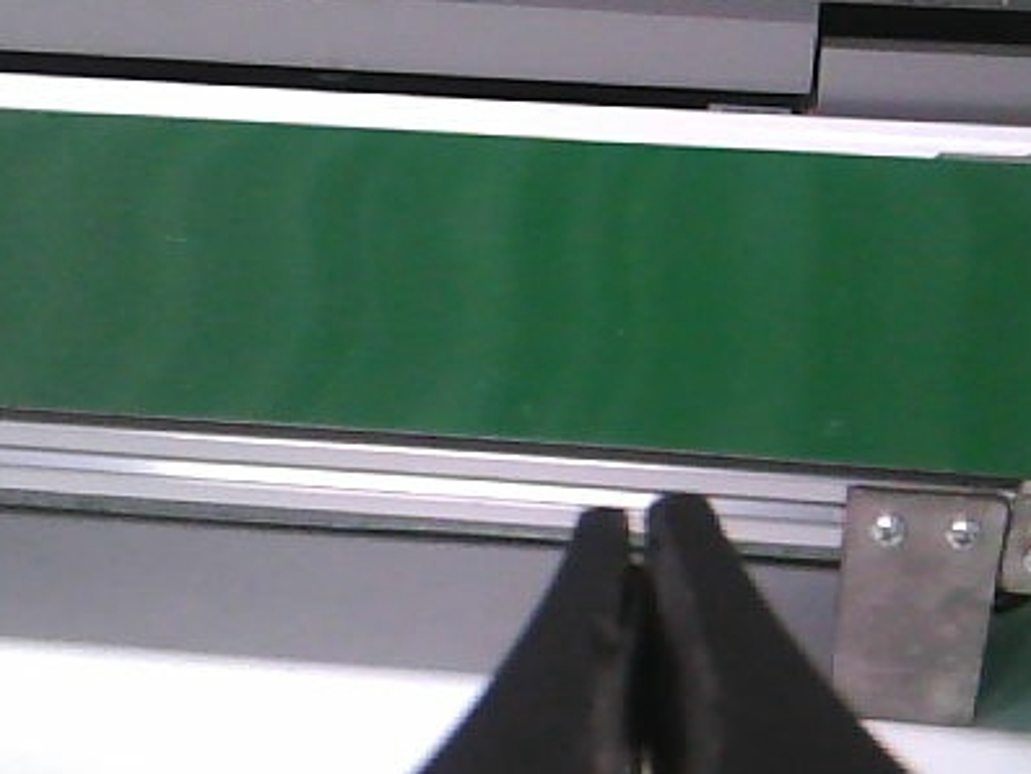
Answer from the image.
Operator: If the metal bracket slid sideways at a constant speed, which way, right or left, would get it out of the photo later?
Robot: left
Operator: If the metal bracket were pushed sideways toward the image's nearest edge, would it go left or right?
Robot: right
